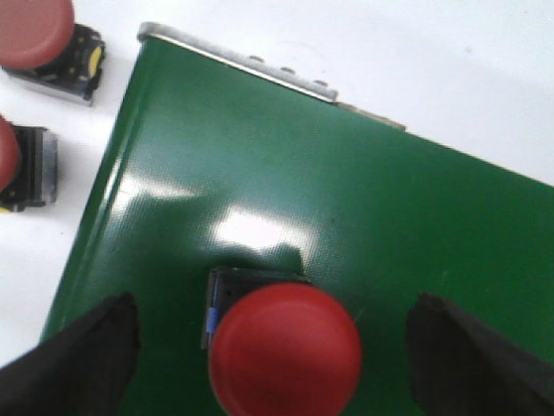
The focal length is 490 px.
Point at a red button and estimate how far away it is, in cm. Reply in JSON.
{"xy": [286, 361], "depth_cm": 12.9}
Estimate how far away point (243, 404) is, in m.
0.13
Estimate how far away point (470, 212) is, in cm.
20.7
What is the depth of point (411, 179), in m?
0.20
